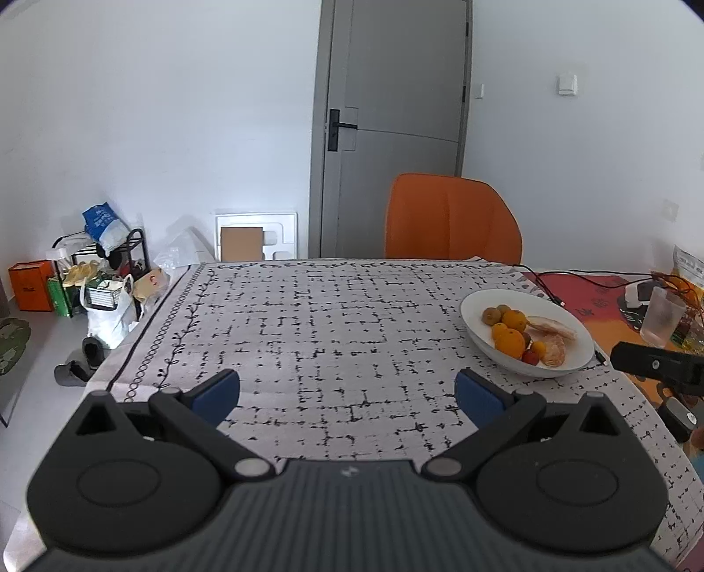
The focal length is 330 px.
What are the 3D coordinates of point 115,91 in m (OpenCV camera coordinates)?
(-1.328, -1.149, 1.222)

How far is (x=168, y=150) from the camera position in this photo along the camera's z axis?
57.77 inches

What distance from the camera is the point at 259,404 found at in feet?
0.980

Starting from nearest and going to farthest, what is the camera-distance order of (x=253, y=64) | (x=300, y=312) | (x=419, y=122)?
1. (x=300, y=312)
2. (x=253, y=64)
3. (x=419, y=122)

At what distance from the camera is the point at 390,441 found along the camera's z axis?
27.1 cm

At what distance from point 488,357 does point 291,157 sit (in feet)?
5.123

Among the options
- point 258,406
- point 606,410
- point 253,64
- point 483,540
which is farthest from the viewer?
point 253,64

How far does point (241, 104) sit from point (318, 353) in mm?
1593

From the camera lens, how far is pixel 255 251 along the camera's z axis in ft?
5.730

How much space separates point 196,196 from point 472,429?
178.0cm

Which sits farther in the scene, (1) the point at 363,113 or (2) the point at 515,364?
(1) the point at 363,113

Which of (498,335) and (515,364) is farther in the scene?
(498,335)

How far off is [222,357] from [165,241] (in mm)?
1681

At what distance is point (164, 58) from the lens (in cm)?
121.4

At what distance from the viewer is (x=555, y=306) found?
44.3cm

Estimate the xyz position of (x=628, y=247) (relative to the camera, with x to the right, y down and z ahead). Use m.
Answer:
(0.859, -0.143, 0.726)

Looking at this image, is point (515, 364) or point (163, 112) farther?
point (163, 112)

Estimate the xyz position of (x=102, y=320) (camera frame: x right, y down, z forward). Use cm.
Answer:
(-127.0, 13.2, 132.6)

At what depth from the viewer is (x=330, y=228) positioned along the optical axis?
181.8cm

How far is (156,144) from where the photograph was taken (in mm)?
1435

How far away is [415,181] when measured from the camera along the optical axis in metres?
0.878

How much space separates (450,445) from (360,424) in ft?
0.283

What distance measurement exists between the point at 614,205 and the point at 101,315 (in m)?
2.230
